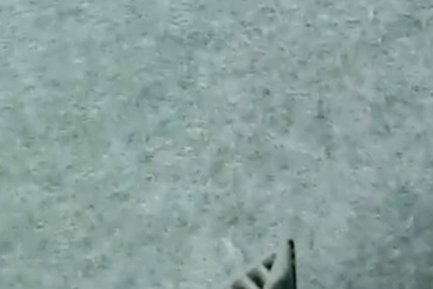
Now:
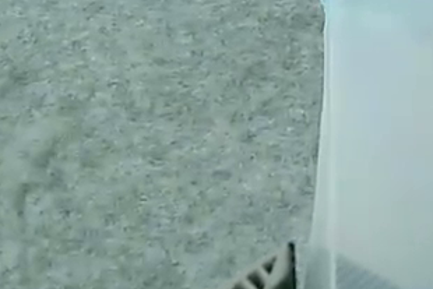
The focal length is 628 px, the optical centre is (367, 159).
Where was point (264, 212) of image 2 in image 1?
[163, 232]
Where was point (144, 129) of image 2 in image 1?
[39, 154]
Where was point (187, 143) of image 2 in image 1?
[84, 166]
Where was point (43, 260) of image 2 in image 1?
out of view
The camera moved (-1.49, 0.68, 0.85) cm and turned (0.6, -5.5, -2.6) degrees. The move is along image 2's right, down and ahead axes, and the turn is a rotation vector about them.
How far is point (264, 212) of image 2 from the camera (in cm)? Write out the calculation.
In image 1: (163, 232)
Lens distortion: small
With the camera's turn undone = (163, 232) rotated by (-0.6, 5.5, 2.6) degrees = (224, 229)
Disparity in x = 224 − 264 = -40 px
Pixels from centre = 224 − 367 = -143 px
Depth = (focal length × move right − pixels from centre × move ahead) ÷ disparity = (628 × (-1.49) − (-143) × 0.85) ÷ (-40) = (-935.72 − (-121.55)) ÷ (-40) = -814.17 ÷ (-40) = 20.4 cm
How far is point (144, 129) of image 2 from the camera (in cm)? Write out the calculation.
In image 1: (39, 154)
Lens distortion: small
With the camera's turn undone = (39, 154) rotated by (-0.6, 5.5, 2.6) degrees = (113, 148)
Disparity in x = 113 − 144 = -31 px
Pixels from centre = 113 − 367 = -254 px
Depth = (focal length × move right − pixels from centre × move ahead) ÷ disparity = (628 × (-1.49) − (-254) × 0.85) ÷ (-31) = (-935.72 − (-215.9)) ÷ (-31) = -719.82 ÷ (-31) = 23.2 cm
